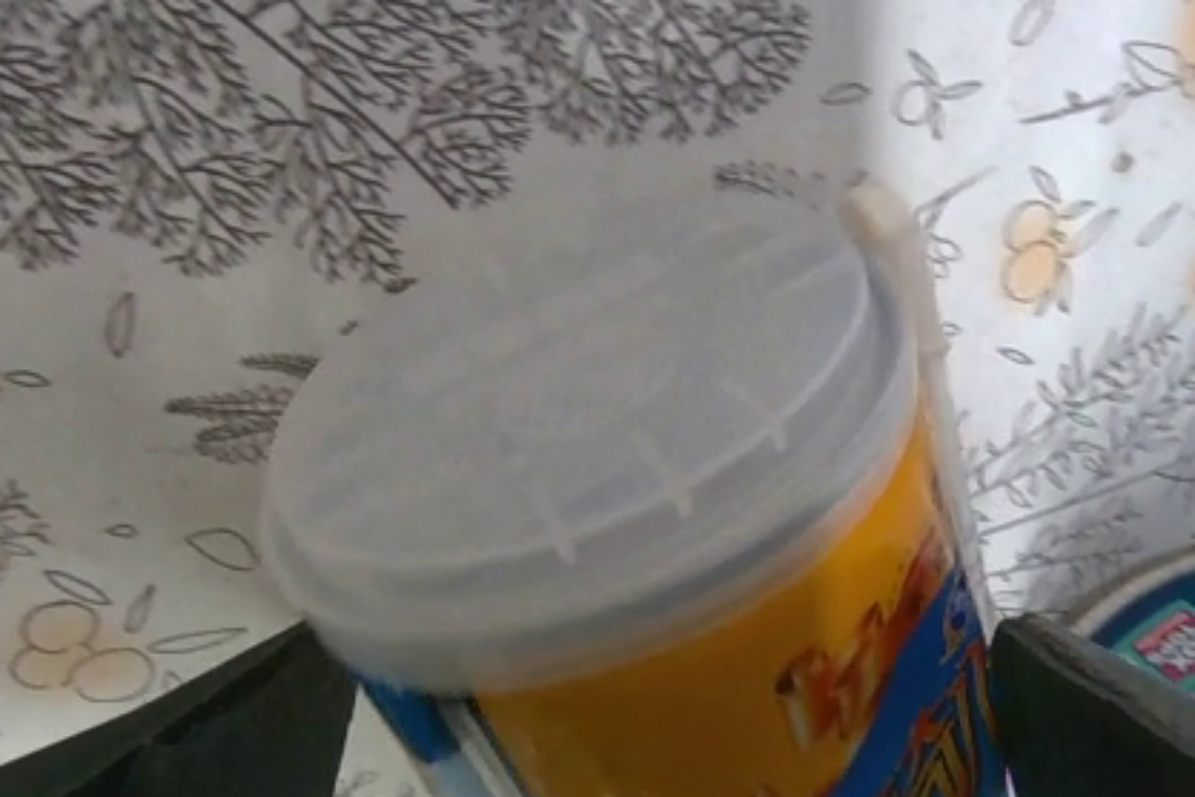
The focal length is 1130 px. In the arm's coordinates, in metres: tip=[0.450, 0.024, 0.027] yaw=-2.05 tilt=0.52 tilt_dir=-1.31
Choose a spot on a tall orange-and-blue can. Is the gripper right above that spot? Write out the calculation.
Tall orange-and-blue can: pixel (697, 735)
Going straight down, the gripper lands at: (672, 626)
Error right in the picture ≈ -0.012 m, after correcting for the viewing angle (in raw pixels, the point is right of the landing spot)
Error up in the picture ≈ 0.017 m, after correcting for the viewing angle (in raw pixels, the point is below the landing spot)
Picture right, in the arm's axes = (cos(yaw), sin(yaw)) = (cos(-2.05), sin(-2.05)) = (-0.461, -0.887)
Picture up, in the arm's axes = (-sin(yaw), cos(yaw)) = (0.887, -0.461)
Move = error right × picture right + error up × picture up = -0.012 × (-0.461, -0.887) + 0.017 × (0.887, -0.461) = (0.021, 0.003) m
New position = tip + move = (0.450, 0.024) + (0.021, 0.003) = (0.471, 0.027) m
Length of the move = √(0.021² + 0.003²) = 0.021 m
Lined up (within 0.02 m)? 0.021 ≥ 0.02, so no
